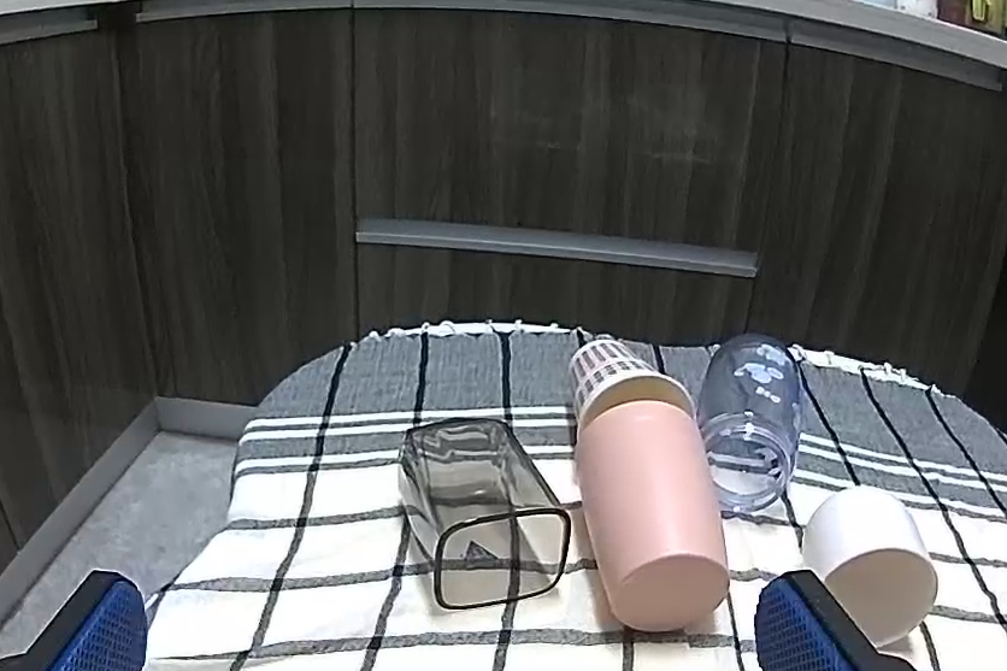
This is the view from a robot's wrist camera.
> Across, is the matte pink cup at x=655, y=530 bigger than 37 millimetres? Reply YES or NO.
YES
> Depth to the matte pink cup at x=655, y=530, please.
325 millimetres
> i need the depth for the white cup at x=864, y=547
299 millimetres
